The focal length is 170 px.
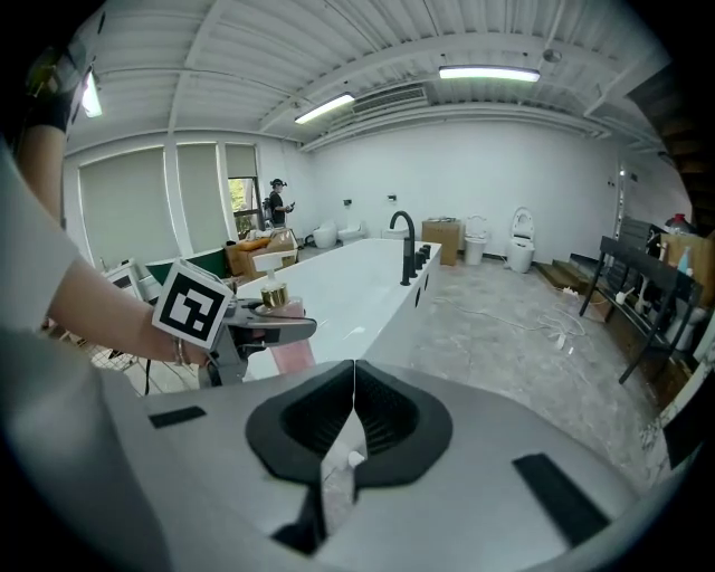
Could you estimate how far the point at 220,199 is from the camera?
2493 millimetres

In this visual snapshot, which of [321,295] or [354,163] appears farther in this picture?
[354,163]

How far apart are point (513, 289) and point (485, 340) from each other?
1118 mm

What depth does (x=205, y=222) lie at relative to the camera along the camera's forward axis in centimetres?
237.2

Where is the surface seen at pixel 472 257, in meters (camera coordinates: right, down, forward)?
(1.809, -0.360, 2.336)

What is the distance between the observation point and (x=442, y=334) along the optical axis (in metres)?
1.155

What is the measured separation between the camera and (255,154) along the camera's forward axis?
272.4 centimetres

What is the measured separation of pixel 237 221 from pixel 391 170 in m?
3.326

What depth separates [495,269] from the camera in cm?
212.4

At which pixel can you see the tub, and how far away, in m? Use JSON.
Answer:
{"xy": [358, 280], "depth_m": 1.491}

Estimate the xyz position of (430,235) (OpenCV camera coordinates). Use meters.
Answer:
(1.118, -0.684, 2.382)

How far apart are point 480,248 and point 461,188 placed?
112.4 centimetres

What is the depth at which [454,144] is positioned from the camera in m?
2.183

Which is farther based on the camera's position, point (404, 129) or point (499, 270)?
point (404, 129)

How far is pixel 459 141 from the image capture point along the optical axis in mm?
2110

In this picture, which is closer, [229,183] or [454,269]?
[454,269]

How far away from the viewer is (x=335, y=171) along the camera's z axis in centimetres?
357.2

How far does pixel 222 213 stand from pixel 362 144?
3.152m
